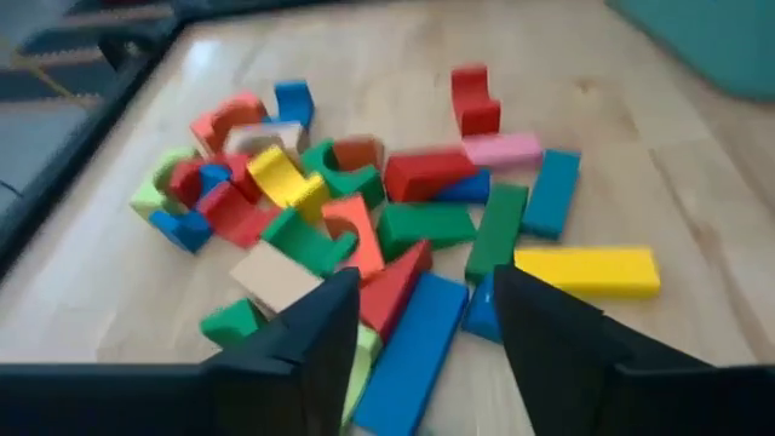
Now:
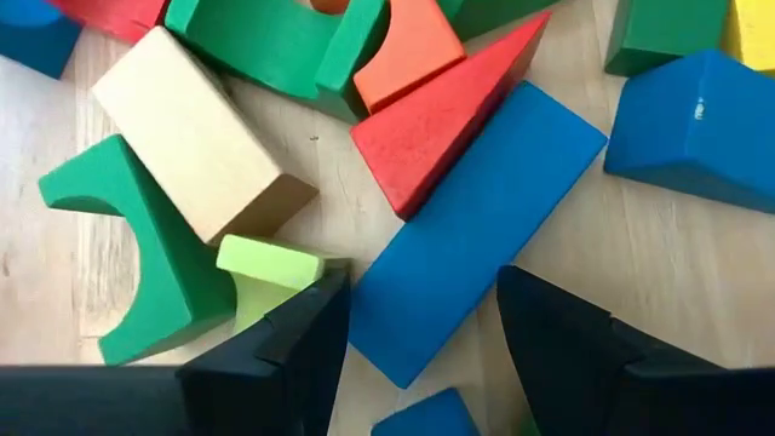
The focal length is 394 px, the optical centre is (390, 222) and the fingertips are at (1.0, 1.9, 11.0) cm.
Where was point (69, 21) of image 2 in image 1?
[210, 230]
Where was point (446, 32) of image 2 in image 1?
[378, 255]
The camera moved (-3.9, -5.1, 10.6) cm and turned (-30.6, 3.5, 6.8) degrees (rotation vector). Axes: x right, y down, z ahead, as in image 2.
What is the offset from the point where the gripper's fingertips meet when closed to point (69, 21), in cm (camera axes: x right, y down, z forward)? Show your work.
Same point in image 1: (210, 230)
Lens distortion: small
Without the rotation = (210, 230) rotated by (30.6, -3.5, -6.8) degrees = (142, 25)
Parallax in x = 142 − 69 = 73 px
Pixels from centre = 142 − 390 = -248 px
Depth = (focal length × move right − pixels from centre × move ahead) ÷ parallax = (394 × (-3.9) − (-248) × 10.6) ÷ 73 = (-1536.6 − (-2628.8)) ÷ 73 = 1092.2 ÷ 73 = 15.0 cm
Right of the camera ≈ -12.4 cm
Down from the camera ≈ -7.8 cm
Offset = (right, down, depth) − fingertips = (-12.4, -7.8, 15.0) − (1.0, 1.9, 11.0) = (-13.4, -9.7, 4.0) cm
Between the fingers? no
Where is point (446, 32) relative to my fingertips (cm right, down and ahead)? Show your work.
Same point in image 1: (378, 255)
Lens distortion: small
Without the rotation = (378, 255) rotated by (30.6, -3.5, -6.8) degrees = (341, 35)
Parallax in x = 341 − 446 = -105 px
Pixels from centre = 341 − 390 = -49 px
Depth = (focal length × move right − pixels from centre × move ahead) ÷ parallax = (394 × (-3.9) − (-49) × 10.6) ÷ (-105) = (-1536.6 − (-519.4)) ÷ (-105) = -1017.2 ÷ (-105) = 9.7 cm
Right of the camera = (x − centre x) × depth ÷ focal length = (446 − 390) × 9.7 ÷ 394 = 1.4 cm
Down from the camera = (y − centre y) × depth ÷ focal length = (32 − 222) × 9.7 ÷ 394 = -4.7 cm
Offset = (right, down, depth) − fingertips = (1.4, -4.7, 9.7) − (1.0, 1.9, 11.0) = (0.4, -6.6, -1.3) cm
Between the fingers? no
